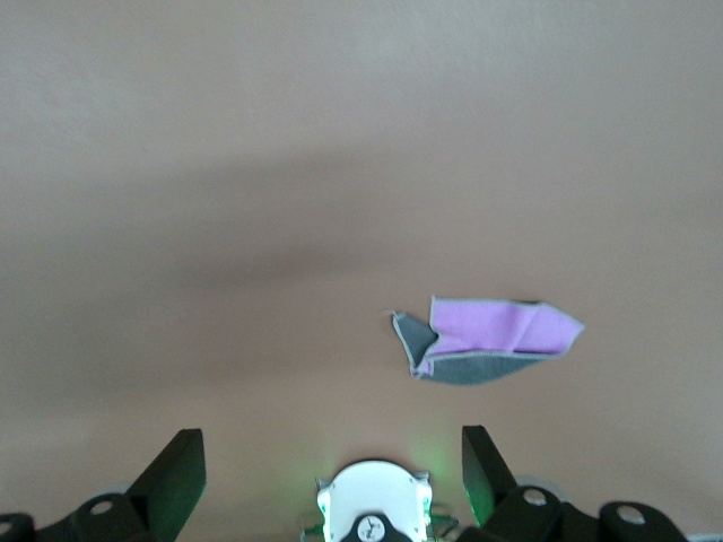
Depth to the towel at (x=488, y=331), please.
approximately 0.616 m

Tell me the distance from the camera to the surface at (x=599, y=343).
approximately 0.625 m

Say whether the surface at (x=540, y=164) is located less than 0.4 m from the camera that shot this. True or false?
false

